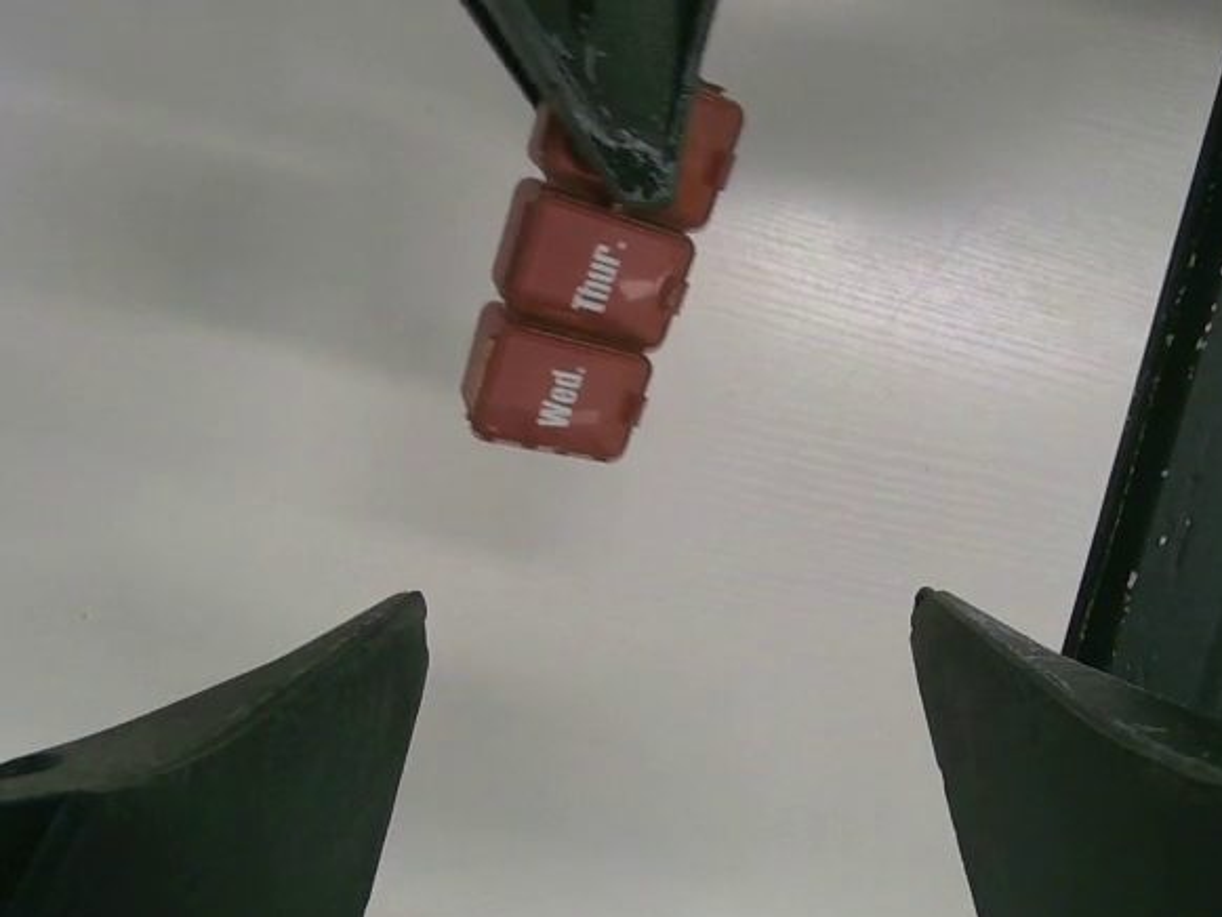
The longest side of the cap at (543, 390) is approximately 4.0 centimetres.
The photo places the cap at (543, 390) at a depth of 18.4 centimetres.
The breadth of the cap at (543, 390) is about 2.7 centimetres.
